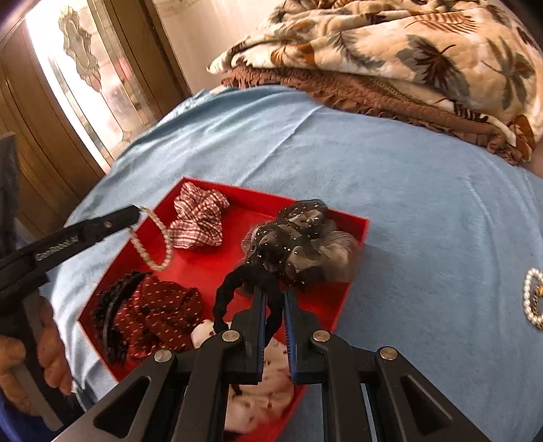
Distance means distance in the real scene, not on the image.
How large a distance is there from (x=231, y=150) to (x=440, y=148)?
0.37 m

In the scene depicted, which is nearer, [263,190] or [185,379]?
[185,379]

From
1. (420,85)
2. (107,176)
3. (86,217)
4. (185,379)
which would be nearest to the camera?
(185,379)

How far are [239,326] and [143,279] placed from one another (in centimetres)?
14.5

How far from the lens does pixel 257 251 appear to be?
14.9cm

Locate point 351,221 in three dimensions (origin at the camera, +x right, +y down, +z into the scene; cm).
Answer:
(7.0, 0.0, 18.4)

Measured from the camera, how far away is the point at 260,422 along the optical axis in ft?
0.31

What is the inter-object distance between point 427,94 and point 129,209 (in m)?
0.48

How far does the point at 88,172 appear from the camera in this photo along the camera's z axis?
0.65m

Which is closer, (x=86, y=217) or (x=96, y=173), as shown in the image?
(x=86, y=217)

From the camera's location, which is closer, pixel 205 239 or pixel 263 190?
pixel 205 239

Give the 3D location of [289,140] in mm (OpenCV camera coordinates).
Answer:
(29, -134, 347)

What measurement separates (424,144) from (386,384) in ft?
1.23

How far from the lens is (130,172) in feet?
1.38

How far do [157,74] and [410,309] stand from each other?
1190 millimetres

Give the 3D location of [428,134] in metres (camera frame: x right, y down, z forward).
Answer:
(0.290, -0.167, 0.307)

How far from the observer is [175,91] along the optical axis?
88.9 cm

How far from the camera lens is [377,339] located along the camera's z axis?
142 mm

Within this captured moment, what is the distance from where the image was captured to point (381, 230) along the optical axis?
0.678 ft

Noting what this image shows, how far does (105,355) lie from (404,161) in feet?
1.43

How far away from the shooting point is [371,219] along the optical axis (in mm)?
217

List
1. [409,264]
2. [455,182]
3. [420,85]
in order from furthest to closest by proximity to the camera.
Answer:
[420,85] > [455,182] > [409,264]

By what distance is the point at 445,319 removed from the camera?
13.3 cm
